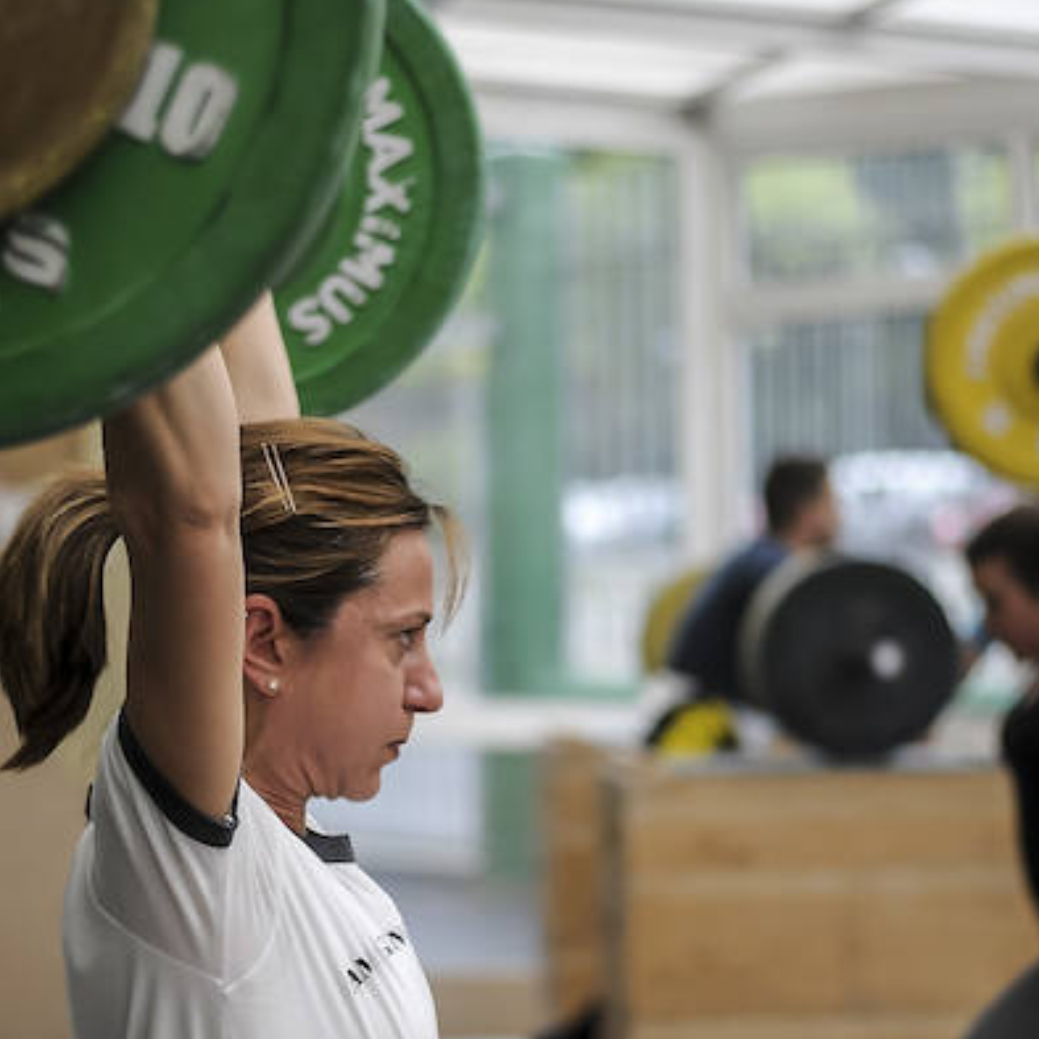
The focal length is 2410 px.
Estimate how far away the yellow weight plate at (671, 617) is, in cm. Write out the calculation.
Endpoints: (699, 564), (645, 674)
Physical size ≈ 35.2 cm
Apparent size = sqrt((699 - 645)^2 + (674 - 564)^2) = 123 px
Depth = focal length * physical size / apparent size = 2410 * 35.2 / 123 = 689.7 cm
